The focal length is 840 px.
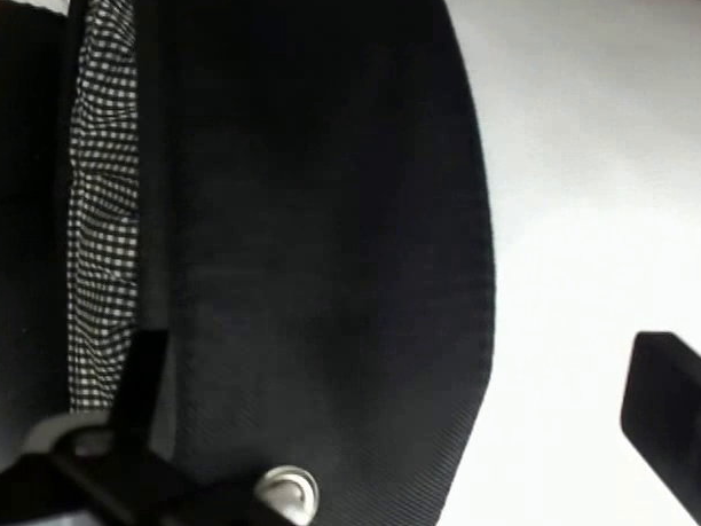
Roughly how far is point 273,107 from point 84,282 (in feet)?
0.95

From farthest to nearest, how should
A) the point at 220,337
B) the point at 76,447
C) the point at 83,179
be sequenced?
1. the point at 83,179
2. the point at 220,337
3. the point at 76,447

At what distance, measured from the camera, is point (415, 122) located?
277 millimetres

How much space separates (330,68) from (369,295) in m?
0.07

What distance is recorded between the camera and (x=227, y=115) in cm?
25.0

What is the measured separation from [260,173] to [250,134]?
0.042 ft

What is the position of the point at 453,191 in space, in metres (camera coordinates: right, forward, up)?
(0.032, 0.274, 0.023)

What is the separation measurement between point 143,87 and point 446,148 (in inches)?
3.87

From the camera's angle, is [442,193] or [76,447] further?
[442,193]

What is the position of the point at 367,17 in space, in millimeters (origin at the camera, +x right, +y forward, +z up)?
(5, 287, 82)

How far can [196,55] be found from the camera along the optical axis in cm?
25.2

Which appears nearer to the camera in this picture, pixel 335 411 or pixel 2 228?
pixel 335 411

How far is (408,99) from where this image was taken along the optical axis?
0.28 metres

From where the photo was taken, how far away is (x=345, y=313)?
0.834 feet

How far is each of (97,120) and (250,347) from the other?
29.2 centimetres

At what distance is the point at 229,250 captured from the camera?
9.39 inches

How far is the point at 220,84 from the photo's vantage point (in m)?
0.25

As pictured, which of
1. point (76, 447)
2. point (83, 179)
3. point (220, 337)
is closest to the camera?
point (76, 447)

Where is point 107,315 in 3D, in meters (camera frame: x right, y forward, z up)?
(-0.145, 0.486, -0.031)

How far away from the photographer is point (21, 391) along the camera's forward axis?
534 millimetres

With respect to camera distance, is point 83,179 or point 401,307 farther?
point 83,179

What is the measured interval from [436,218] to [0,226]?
0.35m

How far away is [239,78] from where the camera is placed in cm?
25.6
